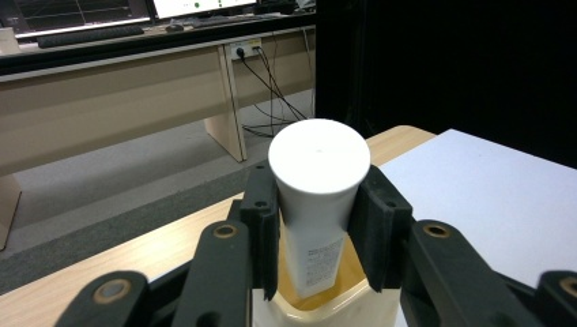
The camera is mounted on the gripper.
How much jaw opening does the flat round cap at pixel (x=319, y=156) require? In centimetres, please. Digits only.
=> 2.9
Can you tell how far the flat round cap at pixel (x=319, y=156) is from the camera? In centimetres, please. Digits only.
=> 8.4
